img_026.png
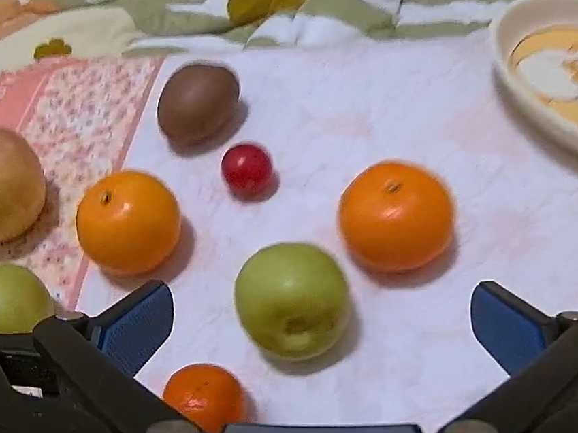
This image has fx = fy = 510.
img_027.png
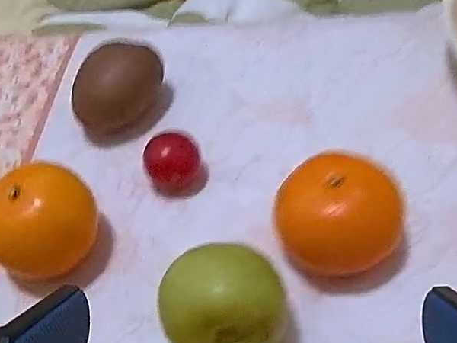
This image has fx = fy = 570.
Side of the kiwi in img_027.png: left.
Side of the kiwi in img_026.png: left.
